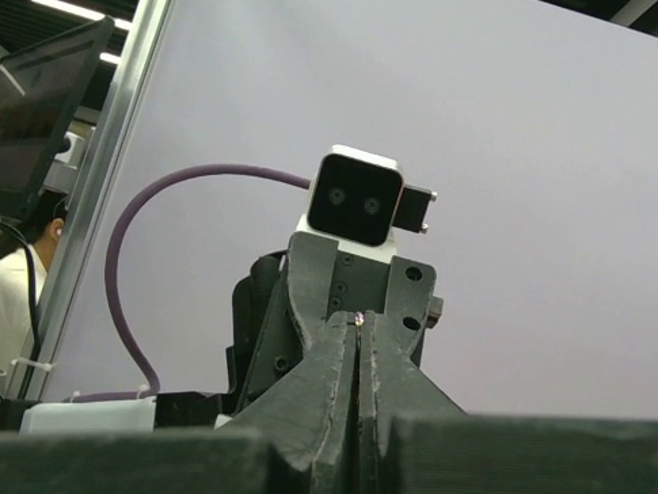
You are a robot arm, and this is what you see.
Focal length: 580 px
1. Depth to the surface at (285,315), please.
Roughly 25.0 cm from the viewpoint.
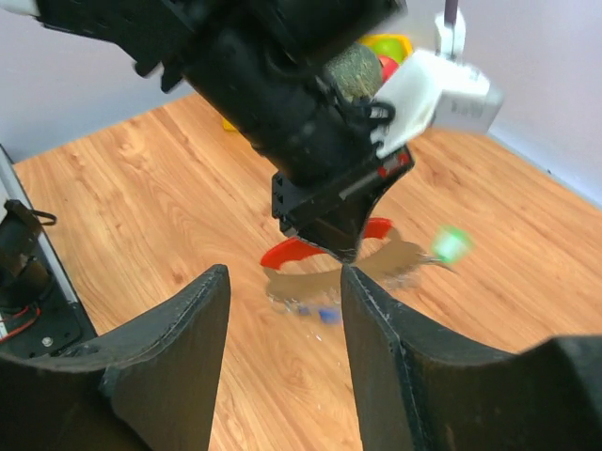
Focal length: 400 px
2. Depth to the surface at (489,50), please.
Roughly 69.1 cm from the viewpoint.
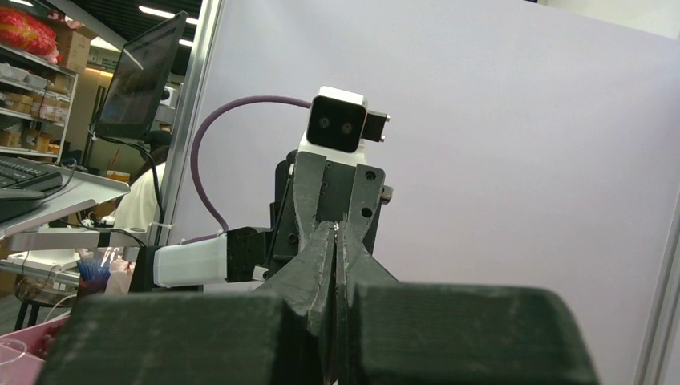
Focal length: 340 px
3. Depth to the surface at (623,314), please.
Roughly 70.9 cm from the viewpoint.
